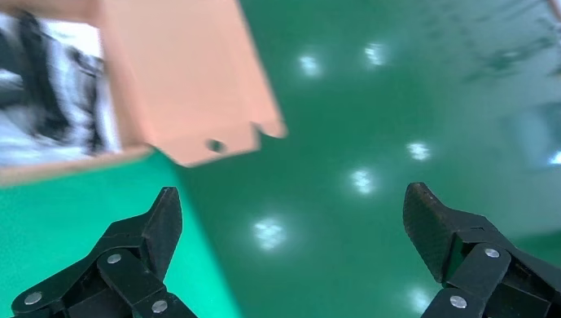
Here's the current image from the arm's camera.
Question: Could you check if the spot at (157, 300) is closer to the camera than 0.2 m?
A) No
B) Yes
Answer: B) Yes

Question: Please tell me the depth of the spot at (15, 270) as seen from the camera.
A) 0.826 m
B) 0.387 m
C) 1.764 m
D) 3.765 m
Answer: B) 0.387 m

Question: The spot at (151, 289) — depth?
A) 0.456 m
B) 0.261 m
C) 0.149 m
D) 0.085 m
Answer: D) 0.085 m

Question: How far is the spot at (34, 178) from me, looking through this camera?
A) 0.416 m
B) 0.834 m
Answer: A) 0.416 m

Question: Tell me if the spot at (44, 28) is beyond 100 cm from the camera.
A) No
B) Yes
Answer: A) No

